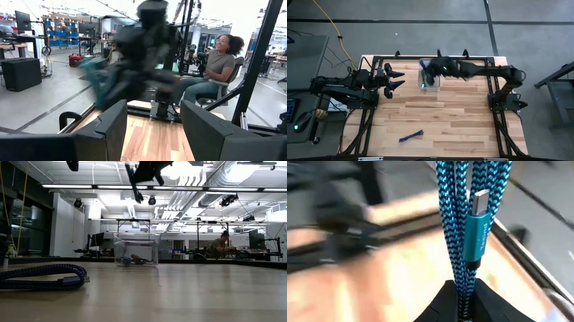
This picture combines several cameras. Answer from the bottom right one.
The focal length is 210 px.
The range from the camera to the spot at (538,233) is 1808 mm.
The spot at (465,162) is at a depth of 74 mm.
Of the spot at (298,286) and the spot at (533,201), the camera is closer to the spot at (298,286).
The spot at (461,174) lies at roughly 76 mm from the camera.
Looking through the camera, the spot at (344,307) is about 425 mm away.
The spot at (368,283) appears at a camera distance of 466 mm.
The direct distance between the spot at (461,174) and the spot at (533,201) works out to 2403 mm.
